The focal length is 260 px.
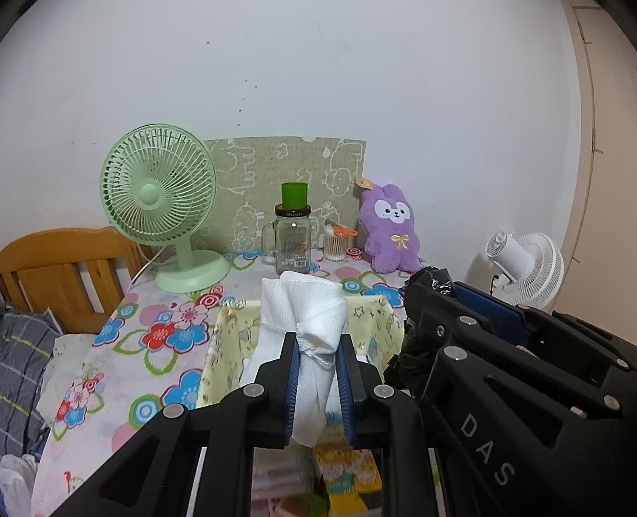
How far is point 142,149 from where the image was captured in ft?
1.03

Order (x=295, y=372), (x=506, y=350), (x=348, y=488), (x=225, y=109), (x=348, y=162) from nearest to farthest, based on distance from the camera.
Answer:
(x=506, y=350)
(x=295, y=372)
(x=348, y=488)
(x=225, y=109)
(x=348, y=162)

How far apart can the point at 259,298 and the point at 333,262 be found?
21.0cm

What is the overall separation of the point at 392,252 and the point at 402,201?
143mm

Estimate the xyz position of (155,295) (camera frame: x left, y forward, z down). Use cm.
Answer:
(32.7, 45.1, 7.1)

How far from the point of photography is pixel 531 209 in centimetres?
77.5

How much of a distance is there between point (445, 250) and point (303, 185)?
20.70 inches

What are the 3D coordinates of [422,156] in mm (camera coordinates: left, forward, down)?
(-278, 631, -276)

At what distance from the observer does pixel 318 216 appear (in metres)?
0.66

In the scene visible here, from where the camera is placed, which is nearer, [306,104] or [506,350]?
[506,350]

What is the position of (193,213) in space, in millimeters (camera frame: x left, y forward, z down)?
(208, 400, -77)

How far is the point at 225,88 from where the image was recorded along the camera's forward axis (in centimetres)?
47.8

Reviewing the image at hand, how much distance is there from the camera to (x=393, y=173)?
0.64m

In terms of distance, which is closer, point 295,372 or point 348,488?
point 295,372

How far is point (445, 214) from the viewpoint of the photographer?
0.72 m

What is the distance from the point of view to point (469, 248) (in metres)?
0.79

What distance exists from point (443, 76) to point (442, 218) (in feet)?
1.41

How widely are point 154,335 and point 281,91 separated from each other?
56.0 cm

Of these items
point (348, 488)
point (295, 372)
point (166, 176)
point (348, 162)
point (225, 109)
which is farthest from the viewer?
point (348, 162)

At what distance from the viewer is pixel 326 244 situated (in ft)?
2.02

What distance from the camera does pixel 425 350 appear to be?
0.12 metres

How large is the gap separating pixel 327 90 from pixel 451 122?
0.36m

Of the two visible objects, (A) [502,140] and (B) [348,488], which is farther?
(A) [502,140]
